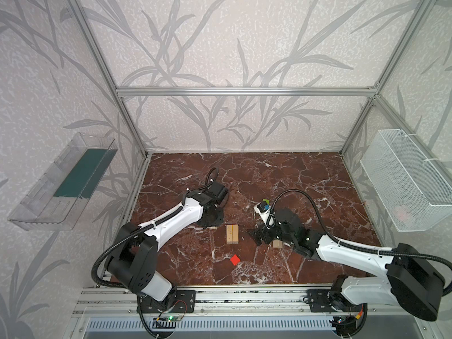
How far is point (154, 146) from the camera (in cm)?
125.4
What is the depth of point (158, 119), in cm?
110.5
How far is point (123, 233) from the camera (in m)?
0.455
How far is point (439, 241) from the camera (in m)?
0.699
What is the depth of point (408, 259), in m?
0.475
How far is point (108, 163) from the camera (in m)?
0.754
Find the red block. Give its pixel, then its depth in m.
(235, 259), 0.849 m
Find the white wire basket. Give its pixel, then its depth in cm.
(421, 203), 61.9 cm
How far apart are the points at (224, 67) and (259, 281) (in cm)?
89.0
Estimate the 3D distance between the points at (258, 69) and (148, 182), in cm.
77.9
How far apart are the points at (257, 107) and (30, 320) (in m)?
1.120
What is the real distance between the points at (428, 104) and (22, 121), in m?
1.273
